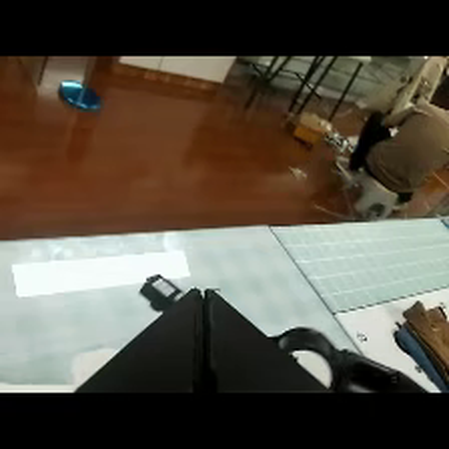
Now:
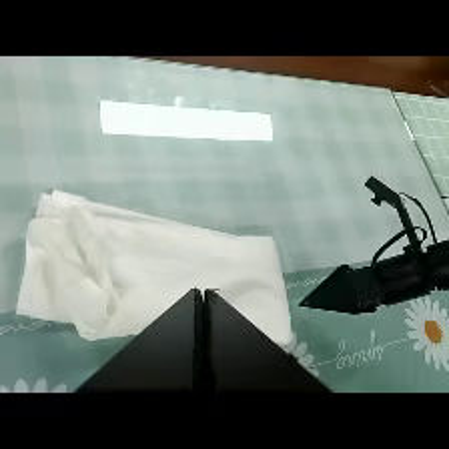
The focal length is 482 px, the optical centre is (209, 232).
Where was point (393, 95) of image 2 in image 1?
[271, 229]
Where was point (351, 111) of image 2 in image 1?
[237, 250]
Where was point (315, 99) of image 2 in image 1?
[203, 245]
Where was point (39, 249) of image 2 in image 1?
out of view
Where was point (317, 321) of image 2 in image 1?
out of view
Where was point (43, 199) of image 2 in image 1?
out of view
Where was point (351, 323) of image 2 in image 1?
out of view
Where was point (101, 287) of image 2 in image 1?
out of view
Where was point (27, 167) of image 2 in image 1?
out of view
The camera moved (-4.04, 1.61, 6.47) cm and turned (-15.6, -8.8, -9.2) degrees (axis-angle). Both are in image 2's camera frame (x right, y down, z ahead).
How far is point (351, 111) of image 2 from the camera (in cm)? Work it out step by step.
Match in image 1: (237, 250)
Lens distortion: small
Without the rotation = (237, 250) rotated by (15.6, 8.8, 9.2) degrees = (322, 127)
Parallax in x = 322 - 351 = -29 px
Pixels from centre = 322 - 209 = 113 px
Depth = (focal length * move right - pixels from centre * move ahead) / parallax = (482 * (-4.04) - 113 * 6.47) / (-29) = (-1947.28 - 731.11) / (-29) = -2678.39 / (-29) = 92.4 cm
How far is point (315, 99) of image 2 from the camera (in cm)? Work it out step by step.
Match in image 1: (203, 245)
Lens distortion: small
Without the rotation = (203, 245) rotated by (15.6, 8.8, 9.2) degrees = (287, 116)
Parallax in x = 287 - 315 = -28 px
Pixels from centre = 287 - 209 = 78 px
Depth = (focal length * move right - pixels from centre * move ahead) / parallax = (482 * (-4.04) - 78 * 6.47) / (-28) = (-1947.28 - 504.66) / (-28) = -2451.94 / (-28) = 87.6 cm
